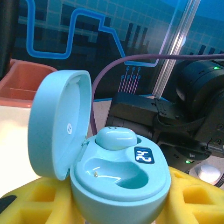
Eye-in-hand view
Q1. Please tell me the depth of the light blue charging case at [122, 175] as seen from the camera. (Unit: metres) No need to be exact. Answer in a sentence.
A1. The z-distance from the camera to the light blue charging case at [122, 175] is 0.07m.

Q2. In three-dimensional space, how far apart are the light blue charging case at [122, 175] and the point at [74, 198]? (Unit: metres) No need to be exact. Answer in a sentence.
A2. As the crow flies, the light blue charging case at [122, 175] to the point at [74, 198] is 0.02m.

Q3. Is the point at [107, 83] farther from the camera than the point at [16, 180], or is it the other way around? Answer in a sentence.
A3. Comparing the point at [107, 83] with the point at [16, 180], the object at greater depth is the point at [107, 83].

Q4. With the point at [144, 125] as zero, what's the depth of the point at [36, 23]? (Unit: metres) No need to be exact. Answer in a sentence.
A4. The front-to-back separation from the point at [144, 125] back to the point at [36, 23] is 0.28m.

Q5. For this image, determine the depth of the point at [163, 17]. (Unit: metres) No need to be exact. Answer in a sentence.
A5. From where the picture was taken, the point at [163, 17] is about 0.75m away.

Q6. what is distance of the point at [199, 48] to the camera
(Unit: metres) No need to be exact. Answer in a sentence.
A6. The range from the camera to the point at [199, 48] is 0.81m.

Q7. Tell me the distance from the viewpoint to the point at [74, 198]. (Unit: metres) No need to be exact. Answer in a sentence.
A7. The z-distance from the camera to the point at [74, 198] is 0.06m.

